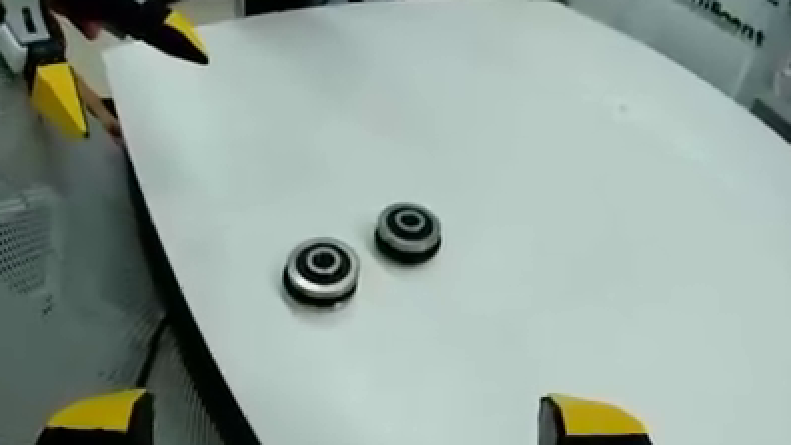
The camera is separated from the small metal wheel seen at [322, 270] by 23.4 centimetres.
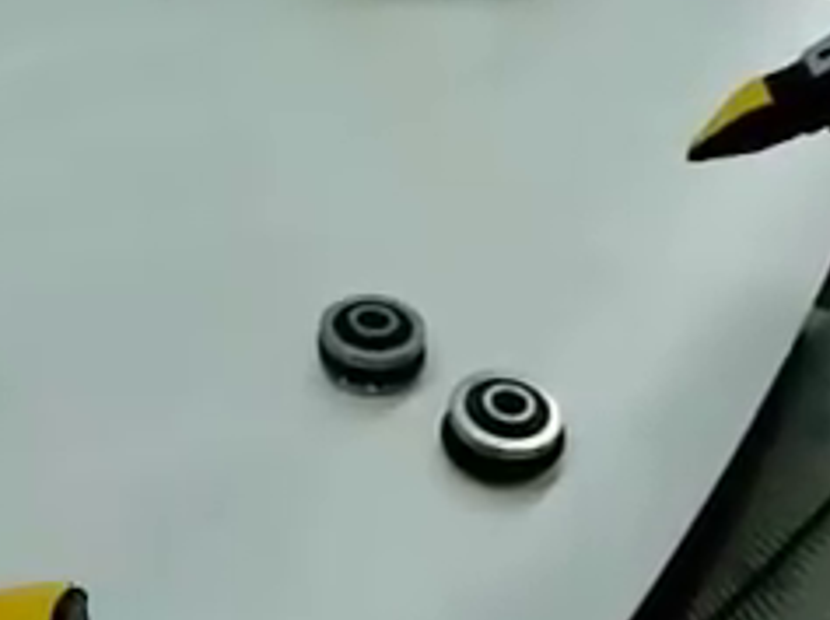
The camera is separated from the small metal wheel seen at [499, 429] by 25.6 centimetres.
